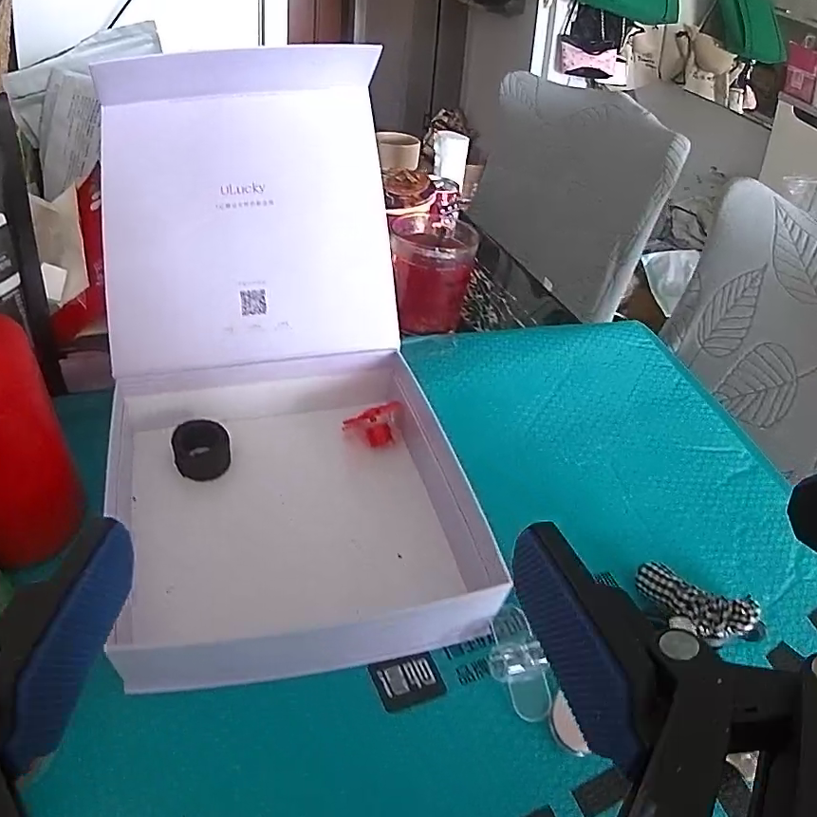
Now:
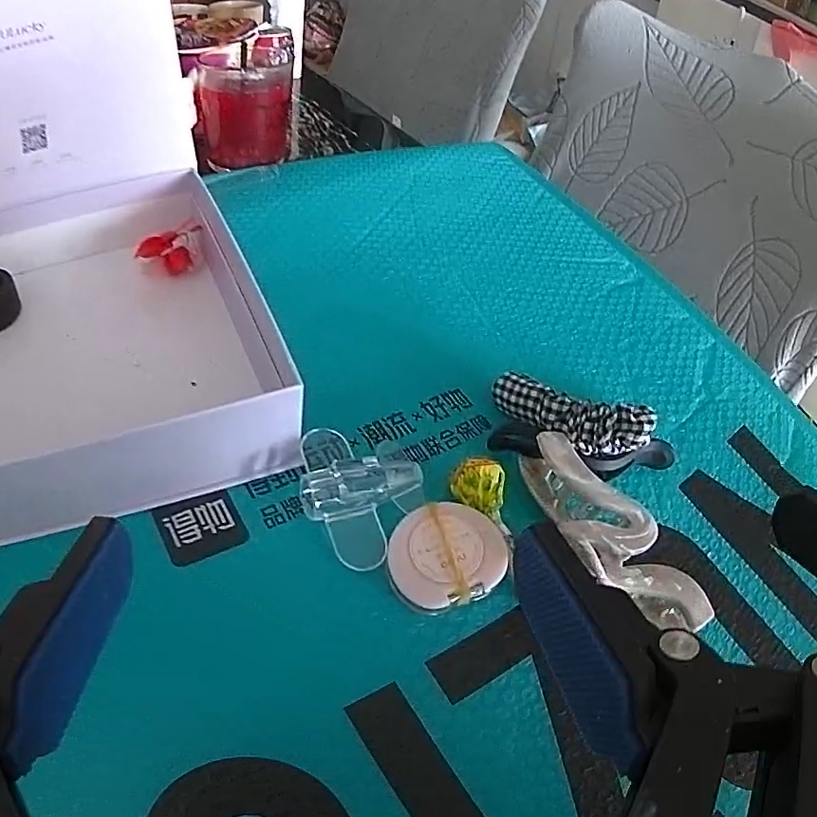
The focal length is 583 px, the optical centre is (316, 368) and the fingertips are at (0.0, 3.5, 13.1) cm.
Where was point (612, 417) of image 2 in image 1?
[728, 609]
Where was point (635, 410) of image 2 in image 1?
[745, 604]
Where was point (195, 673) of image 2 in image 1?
[400, 795]
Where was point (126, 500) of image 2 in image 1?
[349, 658]
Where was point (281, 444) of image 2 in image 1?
[478, 621]
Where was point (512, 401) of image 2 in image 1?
[652, 588]
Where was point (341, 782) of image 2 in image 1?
out of view
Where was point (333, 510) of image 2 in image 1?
[516, 675]
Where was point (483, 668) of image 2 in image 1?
[611, 794]
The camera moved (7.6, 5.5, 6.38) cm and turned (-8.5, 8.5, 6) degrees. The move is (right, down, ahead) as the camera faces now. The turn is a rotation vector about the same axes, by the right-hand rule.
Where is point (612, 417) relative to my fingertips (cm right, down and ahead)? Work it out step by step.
Match in image 1: (728, 609)
Lens distortion: too large to triangulate
Depth by eye ≈ 25.2 cm
Right of the camera ≈ 14.1 cm
Down from the camera ≈ 2.3 cm
From the fingertips = (right, down, depth) - fingertips = (14.1, 2.3, 25.2) - (0.0, 3.5, 13.1) = (14.1, -1.2, 12.1) cm
Between the fingers? no
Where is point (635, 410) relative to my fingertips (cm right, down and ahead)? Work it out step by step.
Match in image 1: (745, 604)
Lens distortion: too large to triangulate
Depth by eye ≈ 24.9 cm
Right of the camera ≈ 15.2 cm
Down from the camera ≈ 2.0 cm
From the fingertips = (right, down, depth) - fingertips = (15.2, 2.0, 24.9) - (0.0, 3.5, 13.1) = (15.2, -1.5, 11.8) cm
Between the fingers? no
